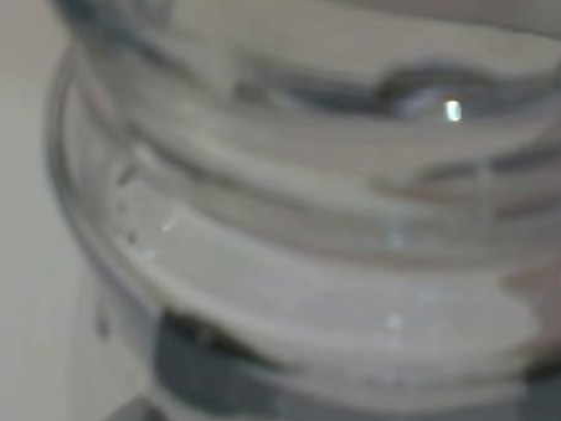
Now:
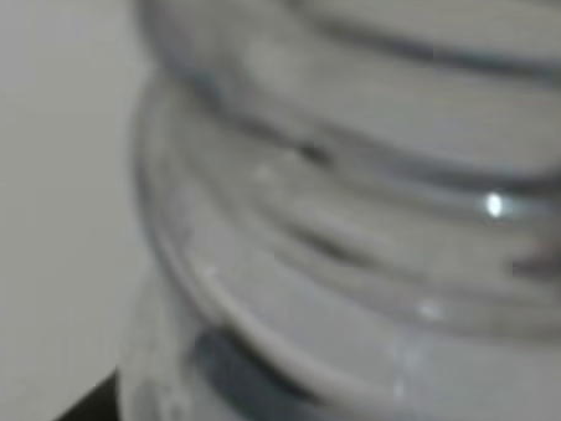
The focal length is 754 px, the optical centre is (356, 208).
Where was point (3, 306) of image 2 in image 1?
[10, 409]
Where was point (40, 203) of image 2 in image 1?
[41, 309]
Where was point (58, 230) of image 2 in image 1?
[58, 334]
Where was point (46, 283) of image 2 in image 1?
[48, 386]
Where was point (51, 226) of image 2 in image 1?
[51, 331]
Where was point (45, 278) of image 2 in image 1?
[47, 381]
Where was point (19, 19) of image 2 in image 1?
[18, 134]
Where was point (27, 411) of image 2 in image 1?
out of view
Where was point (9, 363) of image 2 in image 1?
out of view
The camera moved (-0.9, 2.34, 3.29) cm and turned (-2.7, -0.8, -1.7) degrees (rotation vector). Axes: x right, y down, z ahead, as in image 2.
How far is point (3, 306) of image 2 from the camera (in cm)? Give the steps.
Same point in image 1: (10, 409)
Lens distortion: small
With the camera's turn undone = (10, 409) rotated by (2.7, 0.8, 1.7) degrees = (21, 360)
Disparity in y = 360 − 306 = 54 px
Pixels from centre = 360 − 208 = 152 px
Depth = (focal length × move down − pixels from centre × move ahead) ÷ disparity = (754 × 2.34 − 152 × 3.29) ÷ 54 = (1764.36 − 500.08) ÷ 54 = 1264.28 ÷ 54 = 23.4 cm
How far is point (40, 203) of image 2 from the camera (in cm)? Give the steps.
Same point in image 1: (41, 309)
Lens distortion: small
With the camera's turn undone = (41, 309) rotated by (2.7, 0.8, 1.7) degrees = (52, 263)
Disparity in y = 263 − 203 = 60 px
Pixels from centre = 263 − 208 = 55 px
Depth = (focal length × move down − pixels from centre × move ahead) ÷ disparity = (754 × 2.34 − 55 × 3.29) ÷ 60 = (1764.36 − 180.95) ÷ 60 = 1583.41 ÷ 60 = 26.4 cm
